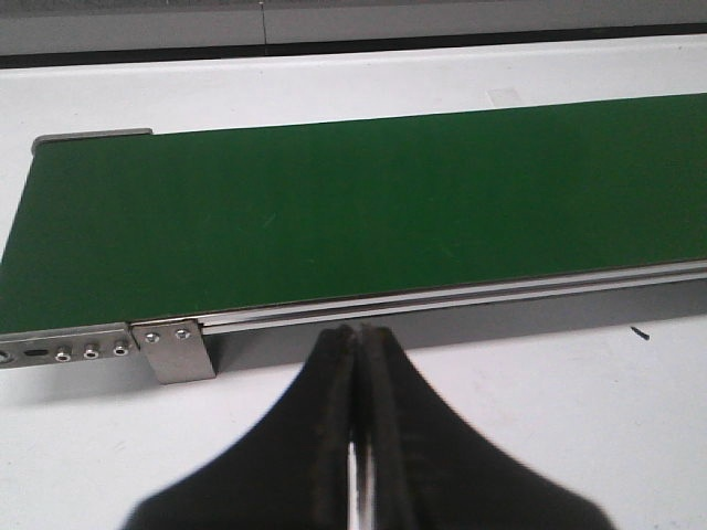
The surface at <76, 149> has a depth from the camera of 37.1 centimeters.
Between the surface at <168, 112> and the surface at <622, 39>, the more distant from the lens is the surface at <622, 39>.
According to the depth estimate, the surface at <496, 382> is 35.5 centimeters from the camera.
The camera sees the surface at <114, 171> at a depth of 36.0 centimeters.
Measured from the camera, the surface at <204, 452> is 32.1 centimeters away.
